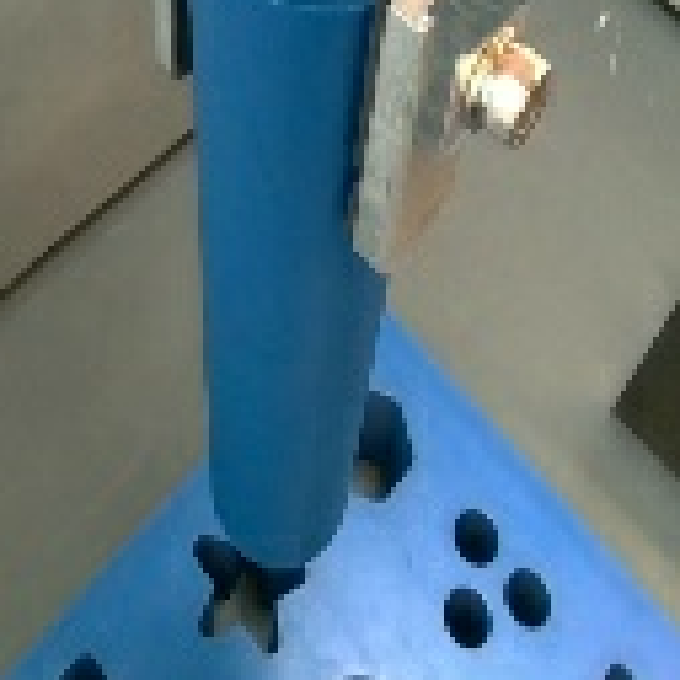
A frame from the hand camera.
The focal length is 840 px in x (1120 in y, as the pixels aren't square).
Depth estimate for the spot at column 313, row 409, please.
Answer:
Depth: 178 mm.
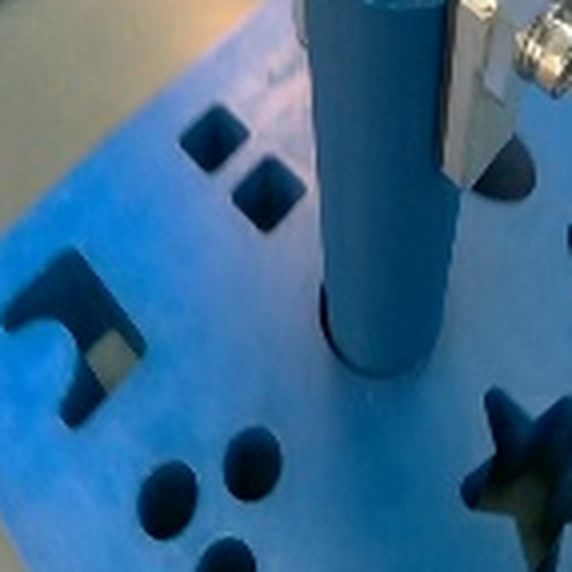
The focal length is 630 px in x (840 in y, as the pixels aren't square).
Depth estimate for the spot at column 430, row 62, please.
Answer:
Depth: 111 mm.
